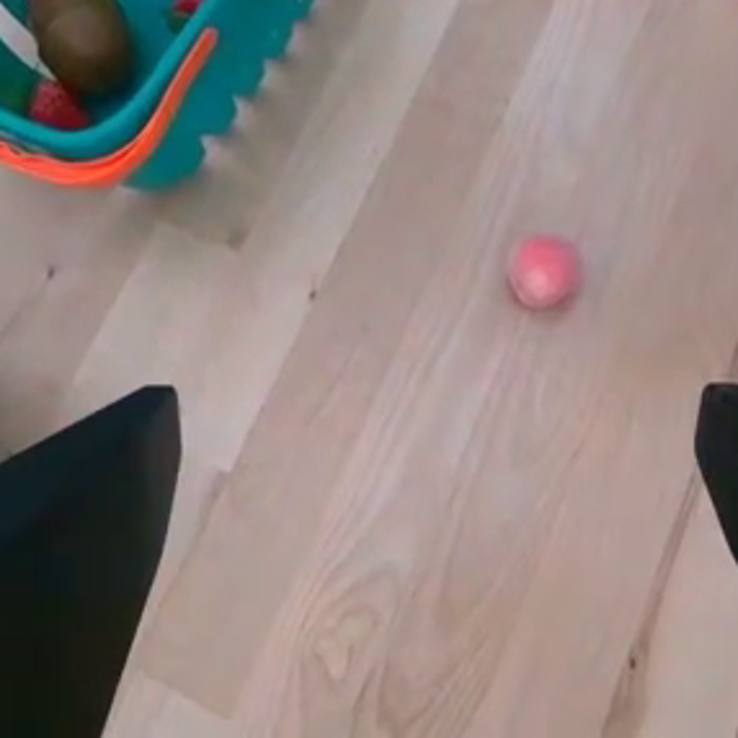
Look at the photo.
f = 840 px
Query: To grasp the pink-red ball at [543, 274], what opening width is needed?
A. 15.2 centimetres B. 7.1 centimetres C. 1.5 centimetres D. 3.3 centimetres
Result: D
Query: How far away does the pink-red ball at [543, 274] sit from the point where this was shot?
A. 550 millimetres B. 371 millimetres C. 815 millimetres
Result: B
